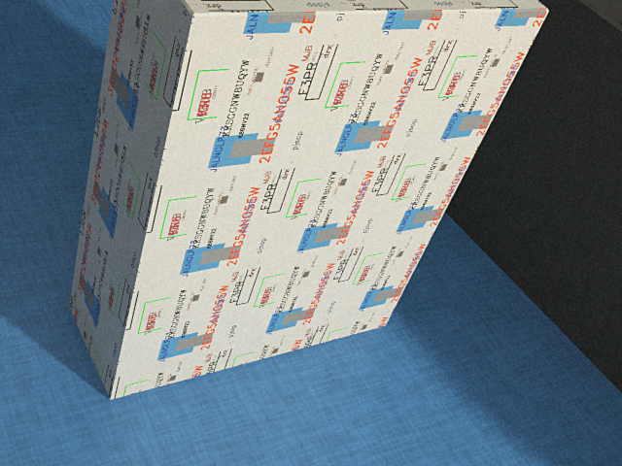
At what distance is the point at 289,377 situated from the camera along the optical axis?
0.431m

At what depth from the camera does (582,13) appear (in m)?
0.460

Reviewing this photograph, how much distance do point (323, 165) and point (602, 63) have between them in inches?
7.89

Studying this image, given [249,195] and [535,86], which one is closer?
[249,195]

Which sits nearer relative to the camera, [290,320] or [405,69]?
[405,69]

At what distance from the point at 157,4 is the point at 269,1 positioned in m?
0.037

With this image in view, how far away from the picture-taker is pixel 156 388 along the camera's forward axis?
1.322 ft

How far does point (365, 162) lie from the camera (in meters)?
0.359

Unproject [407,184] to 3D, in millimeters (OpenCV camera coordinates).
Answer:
(45, -22, 387)

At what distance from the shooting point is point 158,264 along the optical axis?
338 mm

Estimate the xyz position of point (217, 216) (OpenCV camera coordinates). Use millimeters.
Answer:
(-37, -7, 335)

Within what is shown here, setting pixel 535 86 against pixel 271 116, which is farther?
pixel 535 86

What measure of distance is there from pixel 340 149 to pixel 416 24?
0.059 m

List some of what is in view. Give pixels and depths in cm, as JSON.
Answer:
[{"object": "box", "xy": [275, 170], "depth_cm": 33.3}]

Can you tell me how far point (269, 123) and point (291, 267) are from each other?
0.094m

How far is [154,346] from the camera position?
1.237 ft

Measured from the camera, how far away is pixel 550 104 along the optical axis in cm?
48.9

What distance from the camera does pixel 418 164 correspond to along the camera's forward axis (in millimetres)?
380
